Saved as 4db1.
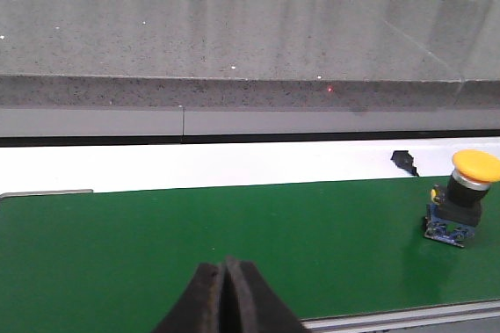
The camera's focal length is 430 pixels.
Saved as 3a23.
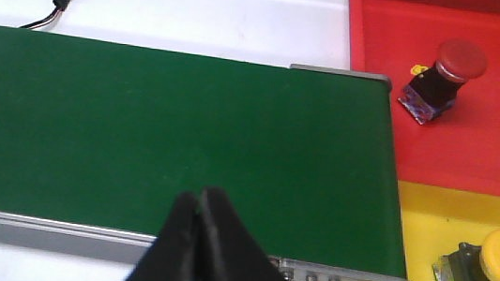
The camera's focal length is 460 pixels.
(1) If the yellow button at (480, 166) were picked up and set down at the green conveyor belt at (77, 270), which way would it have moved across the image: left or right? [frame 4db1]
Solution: left
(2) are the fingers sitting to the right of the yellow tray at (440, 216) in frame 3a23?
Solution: no
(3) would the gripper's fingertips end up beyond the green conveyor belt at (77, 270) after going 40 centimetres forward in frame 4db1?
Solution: yes
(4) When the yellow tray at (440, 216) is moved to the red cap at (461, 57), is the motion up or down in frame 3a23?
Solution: up
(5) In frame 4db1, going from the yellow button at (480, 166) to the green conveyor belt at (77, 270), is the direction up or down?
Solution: down
